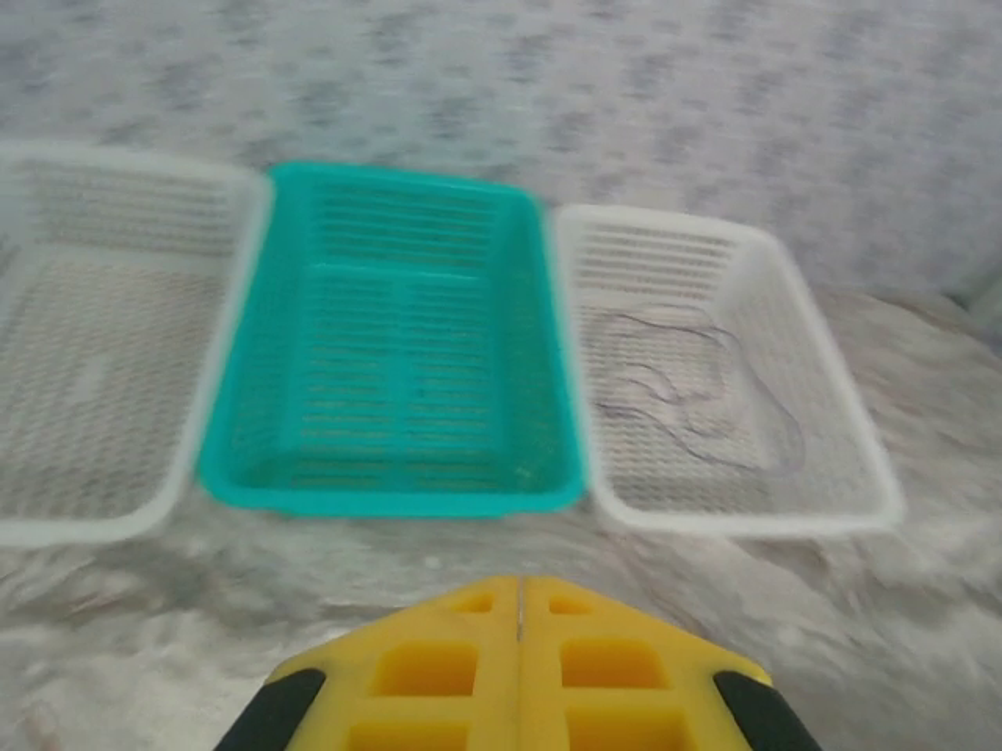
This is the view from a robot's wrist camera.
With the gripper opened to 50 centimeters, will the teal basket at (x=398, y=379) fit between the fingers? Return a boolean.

true

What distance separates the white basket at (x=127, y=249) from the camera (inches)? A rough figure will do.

23 inches

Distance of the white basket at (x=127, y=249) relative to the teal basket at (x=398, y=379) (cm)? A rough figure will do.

29 centimeters

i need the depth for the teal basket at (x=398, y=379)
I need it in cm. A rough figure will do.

58 centimeters

